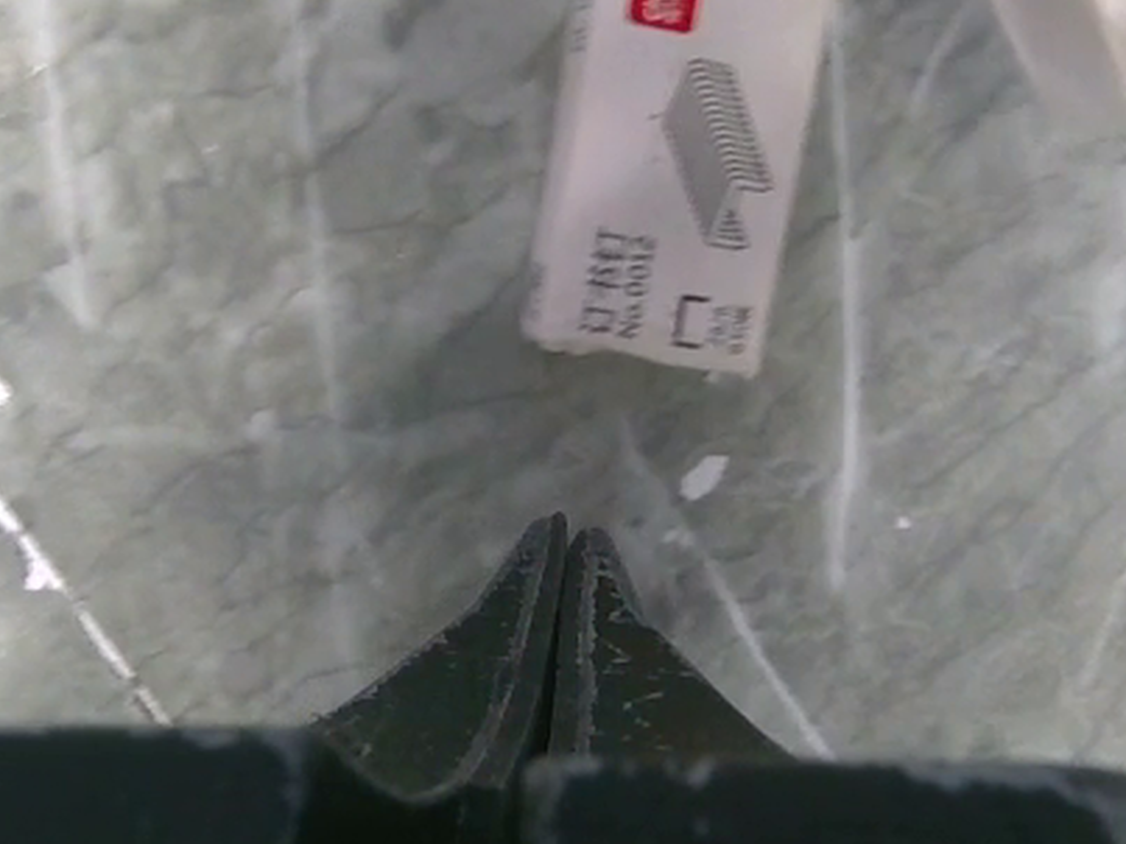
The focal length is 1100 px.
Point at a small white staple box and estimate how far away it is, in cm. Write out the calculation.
Position in the image: (697, 32)
Endpoints: (558, 127), (794, 170)
Span in the image = sqrt((794 - 558)^2 + (170 - 127)^2) = 240 px
Physical span: about 3.1 cm
Distance = focal length * physical span / span in the image = 1100 * 3.1 / 240 = 14.2 cm
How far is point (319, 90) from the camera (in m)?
0.14
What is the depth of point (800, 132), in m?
0.14
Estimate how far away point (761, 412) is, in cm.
16.9
